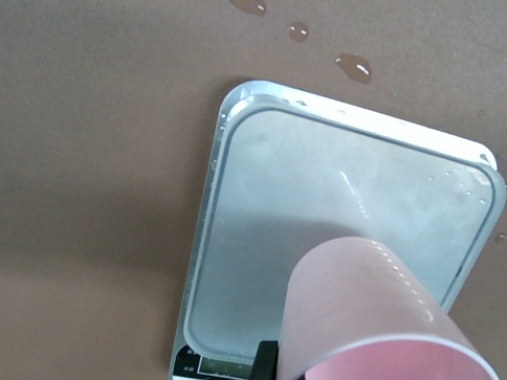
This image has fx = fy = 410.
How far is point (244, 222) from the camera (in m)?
0.194
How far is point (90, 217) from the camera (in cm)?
22.6
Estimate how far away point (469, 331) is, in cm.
28.6
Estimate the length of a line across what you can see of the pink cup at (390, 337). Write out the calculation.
Actual size: about 8.0 cm
Edge pixels: (283, 311), (487, 362)
Apparent size = sqrt((487 - 283)^2 + (362 - 311)^2) = 210 px
